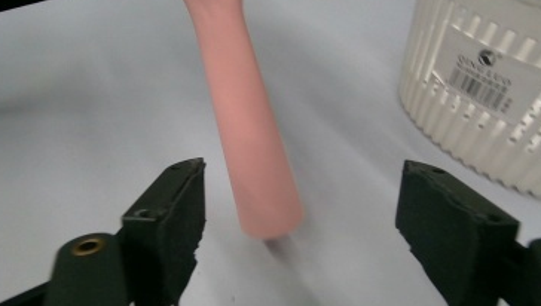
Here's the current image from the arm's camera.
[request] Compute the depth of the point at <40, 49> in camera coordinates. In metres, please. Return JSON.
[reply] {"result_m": 0.313}
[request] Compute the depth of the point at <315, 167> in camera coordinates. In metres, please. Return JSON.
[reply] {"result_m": 0.199}
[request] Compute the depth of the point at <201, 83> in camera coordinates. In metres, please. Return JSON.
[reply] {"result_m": 0.262}
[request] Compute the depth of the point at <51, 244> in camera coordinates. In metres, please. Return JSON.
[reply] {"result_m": 0.175}
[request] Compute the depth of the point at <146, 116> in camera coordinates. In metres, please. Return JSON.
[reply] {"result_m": 0.240}
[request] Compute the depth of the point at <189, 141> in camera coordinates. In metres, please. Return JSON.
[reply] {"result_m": 0.220}
